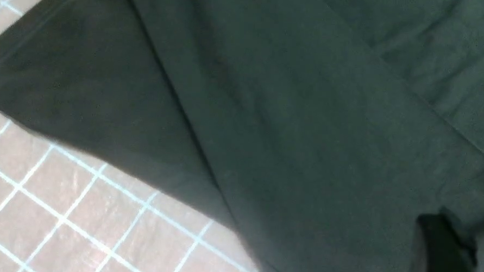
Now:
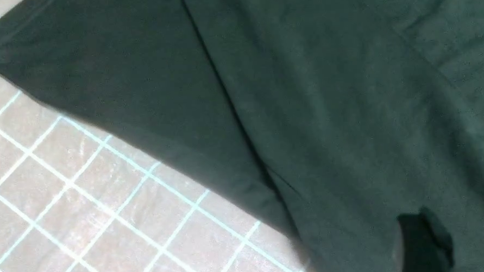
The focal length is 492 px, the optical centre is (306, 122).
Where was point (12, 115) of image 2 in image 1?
[1, 147]
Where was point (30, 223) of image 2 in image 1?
[20, 266]
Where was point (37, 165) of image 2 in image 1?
[28, 201]
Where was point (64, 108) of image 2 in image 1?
[56, 137]
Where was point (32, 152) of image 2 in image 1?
[22, 186]
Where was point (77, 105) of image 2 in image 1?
[70, 133]
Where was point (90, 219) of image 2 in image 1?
[84, 258]
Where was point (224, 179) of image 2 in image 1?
[228, 208]
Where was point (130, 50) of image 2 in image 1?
[124, 71]
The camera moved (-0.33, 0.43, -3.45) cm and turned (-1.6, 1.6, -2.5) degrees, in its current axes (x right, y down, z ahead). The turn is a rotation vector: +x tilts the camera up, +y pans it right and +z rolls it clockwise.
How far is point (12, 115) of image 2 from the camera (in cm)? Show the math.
Match in image 1: (1, 147)
Lens distortion: small
Corrected for the turn = (1, 147) rotated by (1.6, -1.6, 2.5) degrees = (-19, 120)
Parallax in x = -19 − 12 = -31 px
Pixels from centre = -19 − 306 = -325 px
Depth = (focal length × move right − pixels from centre × move ahead) / parallax = (492 × (-0.33) − (-325) × (-3.45)) / (-31) = (-162.36 − 1121.25) / (-31) = -1283.61 / (-31) = 41.4 cm
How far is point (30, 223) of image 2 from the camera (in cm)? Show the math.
Match in image 1: (20, 266)
Lens distortion: small
Corrected for the turn = (20, 266) rotated by (1.6, -1.6, 2.5) degrees = (-2, 241)
Parallax in x = -2 − 30 = -32 px
Pixels from centre = -2 − 306 = -308 px
Depth = (focal length × move right − pixels from centre × move ahead) / parallax = (492 × (-0.33) − (-308) × (-3.45)) / (-32) = (-162.36 − 1062.6) / (-32) = -1224.96 / (-32) = 38.3 cm
